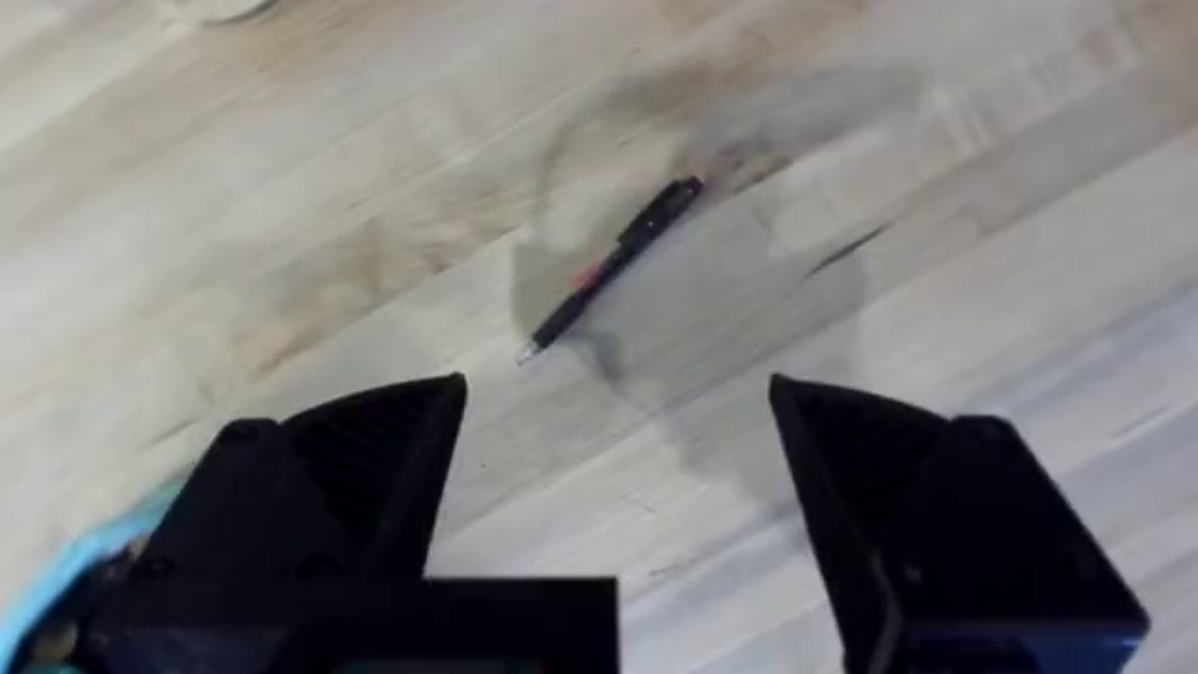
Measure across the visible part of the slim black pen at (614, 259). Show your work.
Real span ≈ 14.3 cm
Opposite edges: (517, 357), (696, 178)
Span in pixels = √((696 − 517)² + (357 − 178)²) = 253 px
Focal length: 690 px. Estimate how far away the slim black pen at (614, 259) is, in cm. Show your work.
Depth = focal length × real span / span in pixels = 690 × 14.3 / 253 = 39.0 cm
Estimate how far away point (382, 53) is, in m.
0.380
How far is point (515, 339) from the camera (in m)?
0.396
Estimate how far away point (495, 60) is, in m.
0.379
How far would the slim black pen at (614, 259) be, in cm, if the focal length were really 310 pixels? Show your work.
Depth = focal length × real span / span in pixels = 310 × 14.3 / 253 = 17.5 cm
